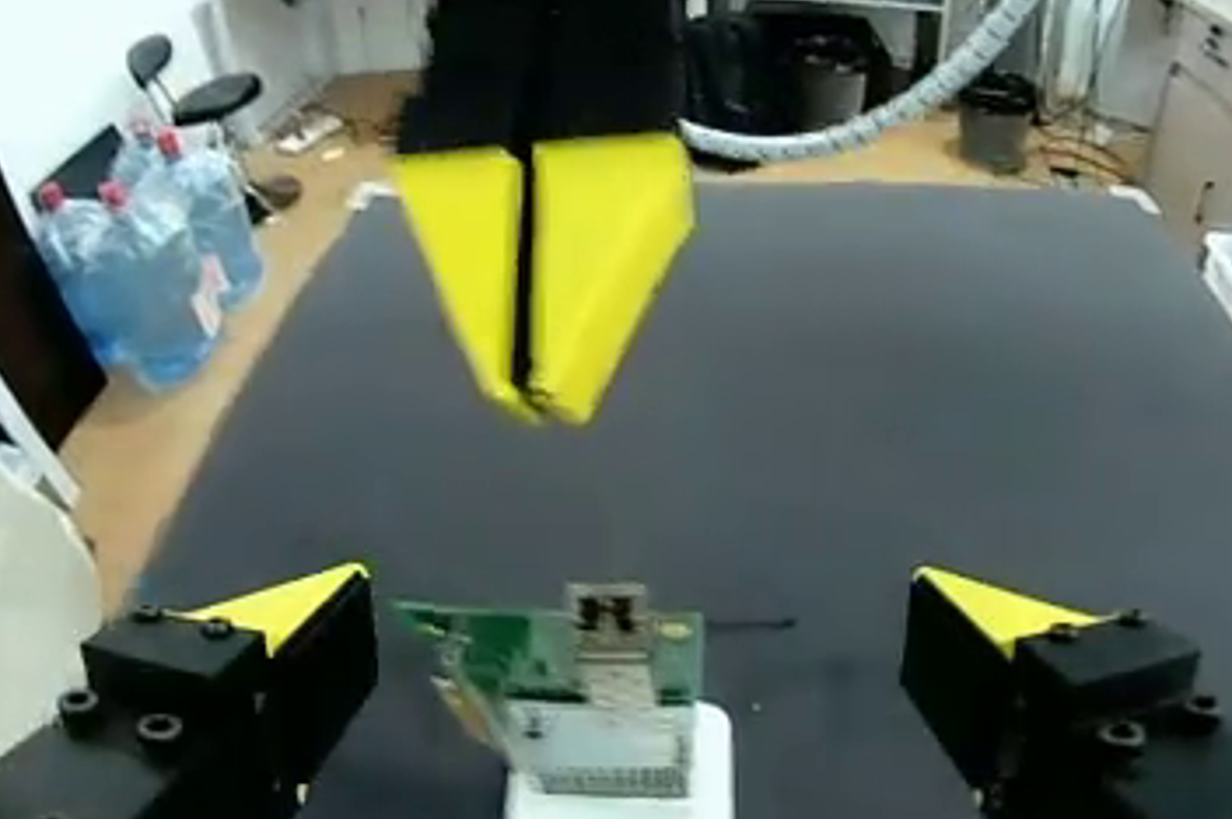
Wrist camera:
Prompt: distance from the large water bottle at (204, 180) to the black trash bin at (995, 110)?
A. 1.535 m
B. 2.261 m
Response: B

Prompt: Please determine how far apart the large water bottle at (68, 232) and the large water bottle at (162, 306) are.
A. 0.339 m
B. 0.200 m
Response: A

